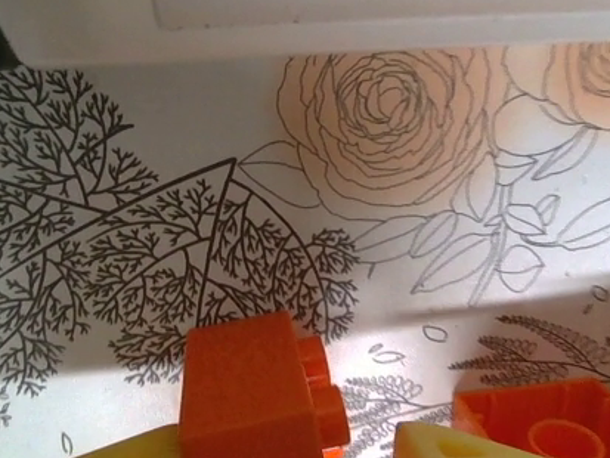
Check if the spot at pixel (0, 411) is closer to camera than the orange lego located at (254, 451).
No.
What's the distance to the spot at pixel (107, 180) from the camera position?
9.6 centimeters.
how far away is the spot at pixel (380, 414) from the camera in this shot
11.8 centimeters.
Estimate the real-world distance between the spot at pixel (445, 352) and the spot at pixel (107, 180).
7.2 centimeters.
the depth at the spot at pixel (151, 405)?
11.0 centimeters.
